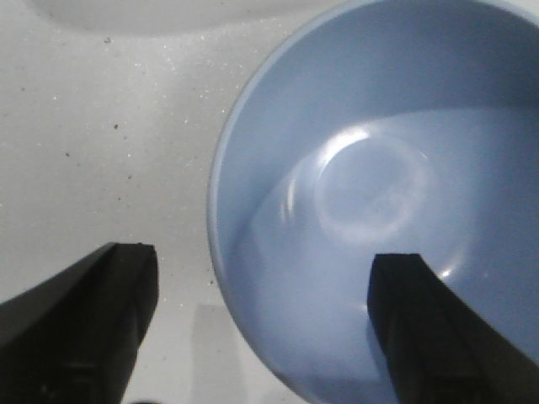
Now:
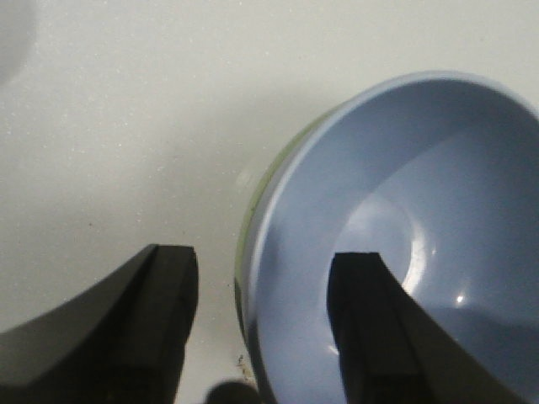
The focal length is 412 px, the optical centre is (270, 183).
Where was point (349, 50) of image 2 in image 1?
out of view
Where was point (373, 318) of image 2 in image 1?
on the gripper
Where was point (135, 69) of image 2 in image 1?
out of view
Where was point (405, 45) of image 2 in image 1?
out of view
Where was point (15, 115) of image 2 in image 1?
out of view
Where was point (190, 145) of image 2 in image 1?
out of view
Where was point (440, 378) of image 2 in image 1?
on the gripper
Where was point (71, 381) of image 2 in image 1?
on the gripper
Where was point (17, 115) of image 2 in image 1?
out of view
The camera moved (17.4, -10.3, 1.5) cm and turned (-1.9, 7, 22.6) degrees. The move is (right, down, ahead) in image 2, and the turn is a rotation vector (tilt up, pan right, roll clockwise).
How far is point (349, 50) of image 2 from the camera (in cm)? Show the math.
In image 1: out of view, so can't triangulate
Depth ~ 20.6 cm
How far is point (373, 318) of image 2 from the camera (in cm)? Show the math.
In image 1: it moves with the camera, so can't triangulate
Depth ~ 8.7 cm
